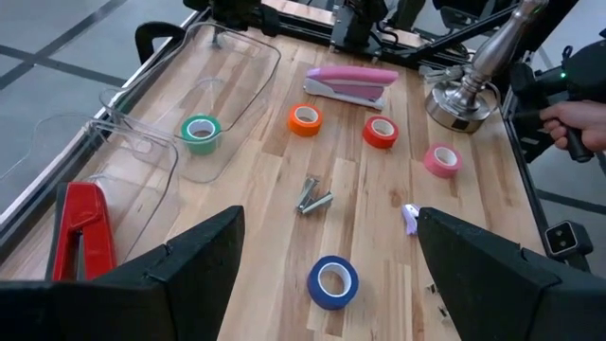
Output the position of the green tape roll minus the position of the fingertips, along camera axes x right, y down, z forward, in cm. (-17.6, -9.0, 37.9)
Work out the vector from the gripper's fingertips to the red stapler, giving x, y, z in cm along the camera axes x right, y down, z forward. (-25.0, 7.1, 21.7)
